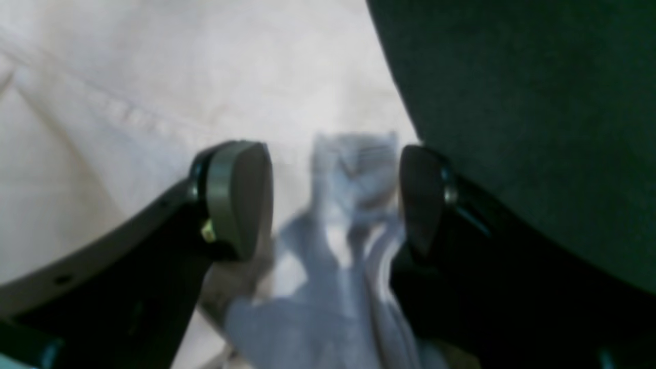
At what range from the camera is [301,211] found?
4.59 inches

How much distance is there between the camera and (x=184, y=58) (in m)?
0.11

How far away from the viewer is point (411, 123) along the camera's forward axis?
4.64 inches

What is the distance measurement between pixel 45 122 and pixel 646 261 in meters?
0.29

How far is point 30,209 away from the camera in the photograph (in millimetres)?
122

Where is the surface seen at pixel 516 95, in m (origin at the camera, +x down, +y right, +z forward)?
(-0.039, 0.083, 0.123)

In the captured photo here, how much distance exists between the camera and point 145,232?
65mm

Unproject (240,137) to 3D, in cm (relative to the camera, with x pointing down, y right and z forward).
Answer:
(-1.9, -3.6, 11.4)

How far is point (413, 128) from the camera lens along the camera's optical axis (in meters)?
0.12

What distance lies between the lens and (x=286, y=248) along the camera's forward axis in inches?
4.75

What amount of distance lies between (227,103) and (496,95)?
11.5 cm

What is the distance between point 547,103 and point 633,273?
105mm

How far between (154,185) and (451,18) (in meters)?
0.14

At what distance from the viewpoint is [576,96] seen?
12.3 cm

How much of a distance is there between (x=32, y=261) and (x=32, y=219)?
21 mm

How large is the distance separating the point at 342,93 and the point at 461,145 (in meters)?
0.06

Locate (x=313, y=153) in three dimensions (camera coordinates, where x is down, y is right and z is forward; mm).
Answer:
(-12, -6, 112)

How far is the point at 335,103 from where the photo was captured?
4.29 inches
